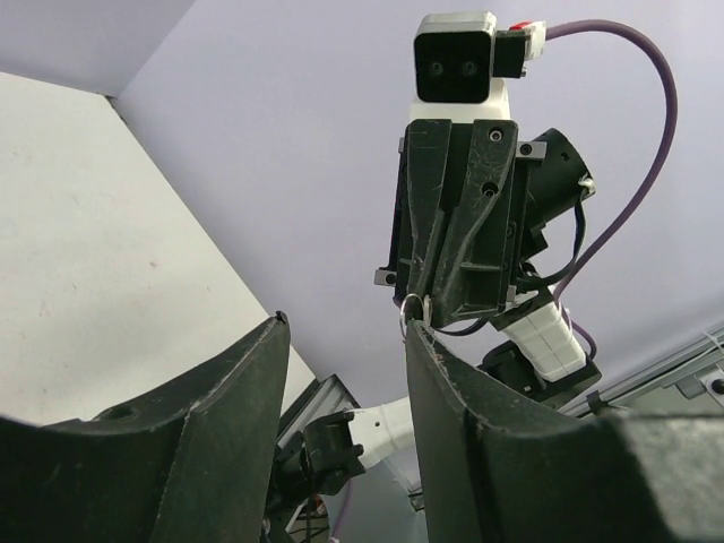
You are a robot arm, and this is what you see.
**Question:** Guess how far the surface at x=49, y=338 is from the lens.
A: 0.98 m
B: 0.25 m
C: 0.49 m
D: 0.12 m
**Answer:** C: 0.49 m

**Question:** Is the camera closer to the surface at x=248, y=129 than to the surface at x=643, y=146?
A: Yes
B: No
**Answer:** B: No

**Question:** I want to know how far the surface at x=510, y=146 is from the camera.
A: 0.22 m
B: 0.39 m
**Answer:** A: 0.22 m

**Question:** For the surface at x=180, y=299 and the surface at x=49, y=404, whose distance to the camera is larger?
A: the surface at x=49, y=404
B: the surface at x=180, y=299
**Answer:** B: the surface at x=180, y=299

